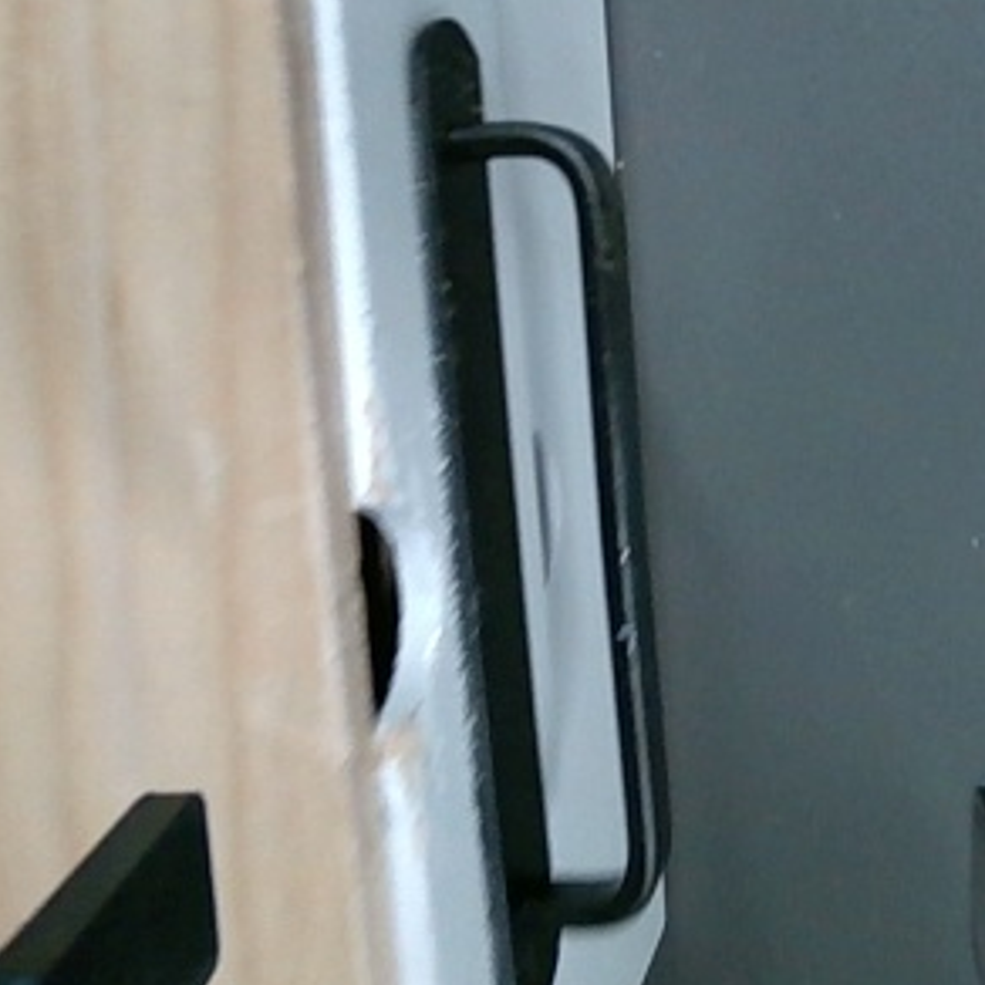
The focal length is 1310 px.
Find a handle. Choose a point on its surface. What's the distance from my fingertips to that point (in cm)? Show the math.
Where the fingertips would meet: at (596, 876), depth: about 16.4 cm
Handle: at (544, 905), depth: about 27.7 cm
Forward = object depth - fingertip depth = 27.7 - 16.4 = 11.3 cm
Right of the fingertips: about -1.8 cm
Down from the fingertips: about 4.9 cm
Total distance = sqrt(forward^2 + right^2 + down^2) = sqrt(11.3^2 + (-1.8)^2 + 4.9^2) = 12.4 cm
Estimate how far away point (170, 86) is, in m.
0.21
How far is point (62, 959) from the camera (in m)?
0.12
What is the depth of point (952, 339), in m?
0.40
